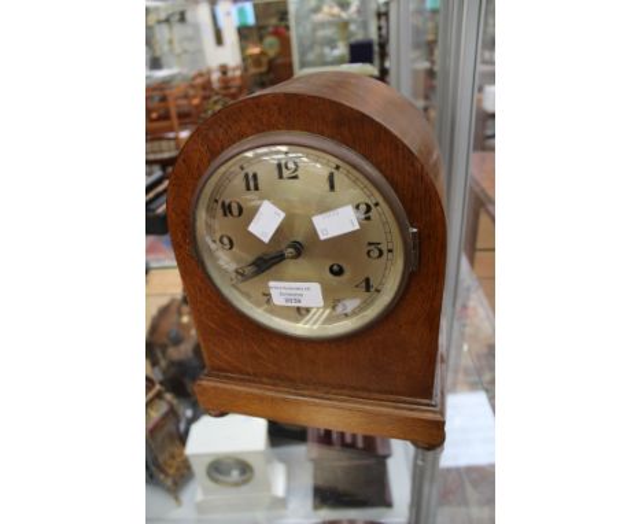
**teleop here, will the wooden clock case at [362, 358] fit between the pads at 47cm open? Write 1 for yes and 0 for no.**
1

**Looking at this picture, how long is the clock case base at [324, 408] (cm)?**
21.2

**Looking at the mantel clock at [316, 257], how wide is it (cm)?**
19.7

